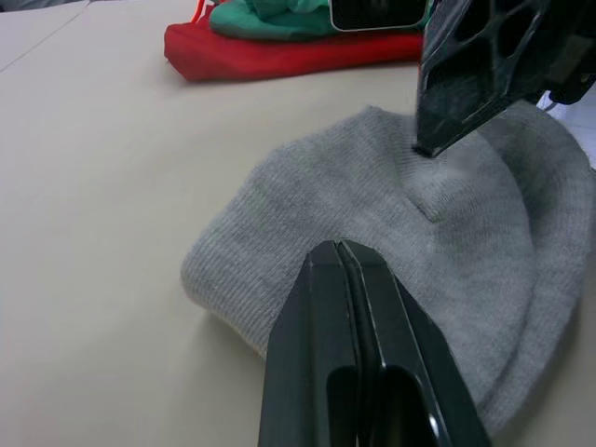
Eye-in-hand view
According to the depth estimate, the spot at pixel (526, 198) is 11.6 cm from the camera.
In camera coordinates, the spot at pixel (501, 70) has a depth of 8.3 cm.
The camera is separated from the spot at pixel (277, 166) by 10.2 cm.
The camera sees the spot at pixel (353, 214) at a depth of 10.9 cm.
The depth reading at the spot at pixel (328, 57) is 25.7 cm.
